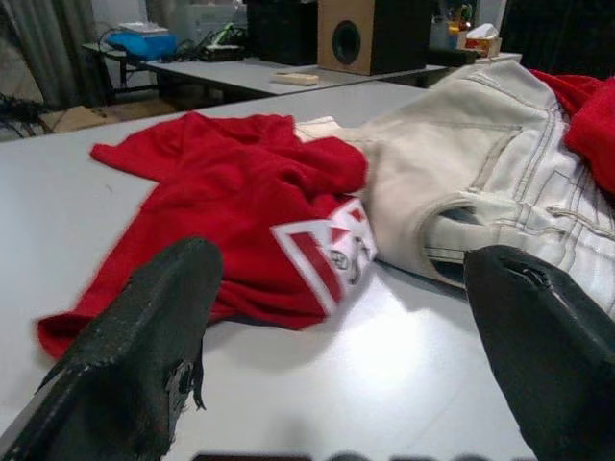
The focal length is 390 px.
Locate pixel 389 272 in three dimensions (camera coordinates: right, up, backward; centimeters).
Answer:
(6.1, -3.1, -29.1)

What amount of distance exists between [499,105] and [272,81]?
0.656 metres

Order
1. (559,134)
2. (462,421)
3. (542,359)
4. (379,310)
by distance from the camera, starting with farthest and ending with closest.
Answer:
(559,134) > (379,310) > (462,421) > (542,359)

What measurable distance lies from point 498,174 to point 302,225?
9.70 inches

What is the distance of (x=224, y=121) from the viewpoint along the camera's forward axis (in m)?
0.510

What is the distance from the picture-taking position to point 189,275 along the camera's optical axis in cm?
8.1

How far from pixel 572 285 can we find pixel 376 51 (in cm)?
105.6

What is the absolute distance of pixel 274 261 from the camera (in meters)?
0.231

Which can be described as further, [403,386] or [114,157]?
[114,157]

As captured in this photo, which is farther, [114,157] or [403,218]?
[114,157]

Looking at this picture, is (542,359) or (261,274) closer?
(542,359)

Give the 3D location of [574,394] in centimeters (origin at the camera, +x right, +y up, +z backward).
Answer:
(4.3, -2.6, -6.3)

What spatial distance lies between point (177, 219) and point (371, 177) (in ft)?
0.591

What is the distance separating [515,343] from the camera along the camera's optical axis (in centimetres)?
7.8

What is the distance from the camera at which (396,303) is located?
26.3 cm

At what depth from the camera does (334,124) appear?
0.571m

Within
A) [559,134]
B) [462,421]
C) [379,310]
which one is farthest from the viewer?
[559,134]

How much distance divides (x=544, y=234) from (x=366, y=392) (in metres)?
0.188

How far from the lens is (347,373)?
0.216 m

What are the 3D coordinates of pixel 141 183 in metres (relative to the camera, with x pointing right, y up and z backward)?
(-0.186, 0.052, -0.436)

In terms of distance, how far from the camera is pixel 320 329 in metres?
0.241

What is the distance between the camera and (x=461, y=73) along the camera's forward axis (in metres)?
0.480

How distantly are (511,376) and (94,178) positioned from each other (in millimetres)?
481
